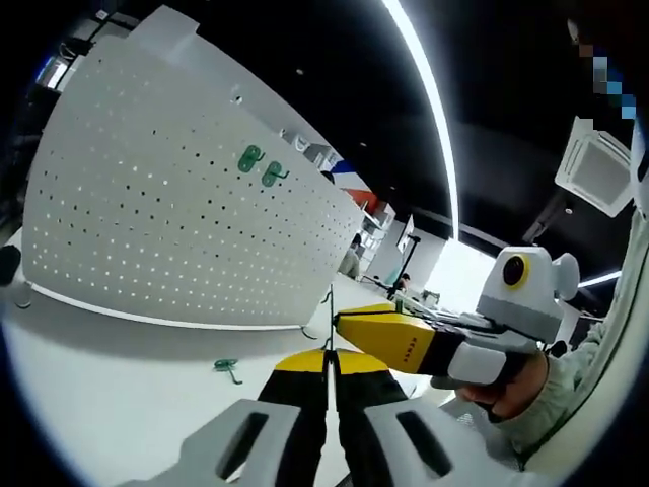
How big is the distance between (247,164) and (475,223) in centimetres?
498.3

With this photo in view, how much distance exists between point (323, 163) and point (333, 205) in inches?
108.53

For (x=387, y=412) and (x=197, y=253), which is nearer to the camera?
(x=387, y=412)

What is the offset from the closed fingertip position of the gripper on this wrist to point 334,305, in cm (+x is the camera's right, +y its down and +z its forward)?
(3.0, 21.6, 83.7)

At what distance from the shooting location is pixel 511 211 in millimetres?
2712

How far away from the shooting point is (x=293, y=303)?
51.9cm

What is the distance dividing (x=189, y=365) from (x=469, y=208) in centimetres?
453.6

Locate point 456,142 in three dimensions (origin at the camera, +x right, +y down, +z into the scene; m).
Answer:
(1.651, -1.348, 2.153)

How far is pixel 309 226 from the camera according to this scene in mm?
454

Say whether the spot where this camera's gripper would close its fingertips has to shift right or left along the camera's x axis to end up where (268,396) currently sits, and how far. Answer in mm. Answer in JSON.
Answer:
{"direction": "left", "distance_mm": 19}

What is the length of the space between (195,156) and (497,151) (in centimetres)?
296.9

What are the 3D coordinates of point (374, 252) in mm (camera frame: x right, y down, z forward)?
(1024, 98, 4664)

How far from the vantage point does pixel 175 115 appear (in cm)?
18.5

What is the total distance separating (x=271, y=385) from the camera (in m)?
0.068

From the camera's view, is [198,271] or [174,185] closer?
[174,185]

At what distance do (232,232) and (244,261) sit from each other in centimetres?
6.3

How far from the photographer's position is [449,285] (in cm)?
486.7

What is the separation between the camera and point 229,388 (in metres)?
0.245

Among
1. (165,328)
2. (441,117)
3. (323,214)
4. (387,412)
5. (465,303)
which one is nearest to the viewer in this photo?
(387,412)

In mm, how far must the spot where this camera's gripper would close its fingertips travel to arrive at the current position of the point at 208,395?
237

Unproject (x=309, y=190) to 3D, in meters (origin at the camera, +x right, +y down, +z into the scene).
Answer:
(-0.036, -0.113, 0.412)

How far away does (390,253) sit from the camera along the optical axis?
5.391 meters

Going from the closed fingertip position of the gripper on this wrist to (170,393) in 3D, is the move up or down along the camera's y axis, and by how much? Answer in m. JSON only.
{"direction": "down", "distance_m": 0.135}

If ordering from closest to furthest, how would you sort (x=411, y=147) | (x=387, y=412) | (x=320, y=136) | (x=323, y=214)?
(x=387, y=412)
(x=323, y=214)
(x=411, y=147)
(x=320, y=136)

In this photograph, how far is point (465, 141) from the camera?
2.045m

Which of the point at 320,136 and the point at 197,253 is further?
the point at 320,136

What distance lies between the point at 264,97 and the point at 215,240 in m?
2.994
